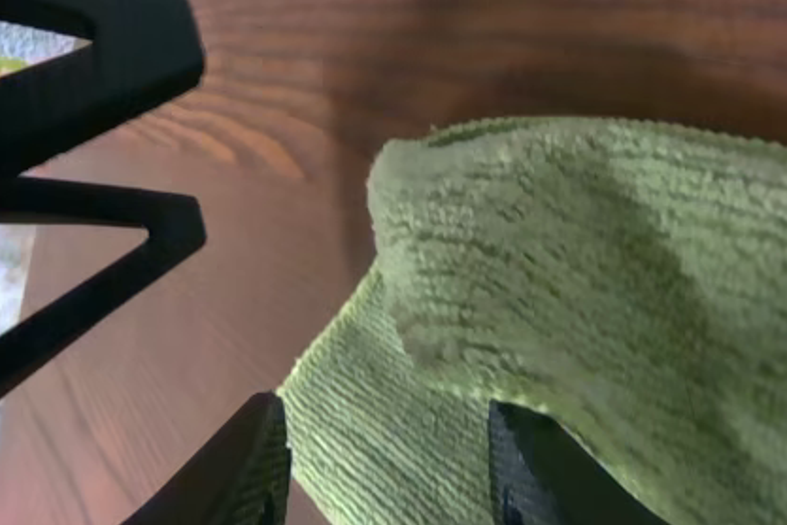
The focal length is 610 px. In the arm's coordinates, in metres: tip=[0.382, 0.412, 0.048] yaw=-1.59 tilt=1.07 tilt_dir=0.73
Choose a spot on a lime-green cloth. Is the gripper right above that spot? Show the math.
Lime-green cloth: at (704, 289)
Spot straight below the gripper: (583, 424)
Offset right in the image ≈ 0.036 m
Offset up in the image ≈ 0.023 m
Image right, in the arm's axes = (cos(yaw), sin(yaw)) = (cos(-1.59), sin(-1.59)) = (-0.019, -1.000)
Image up, in the arm's axes = (-sin(yaw), cos(yaw)) = (1.000, -0.019)
Move = offset right · image right + offset up · image up = 0.036 · (-0.019, -1.000) + 0.023 · (1.000, -0.019) = (0.022, -0.036) m
New position = tip + move = (0.382, 0.412) + (0.022, -0.036) = (0.404, 0.376) m
Distance to move = √(0.022² + (-0.036)²) = 0.042 m
Lined up (within 0.02 m)? 0.042 ≥ 0.02, so no
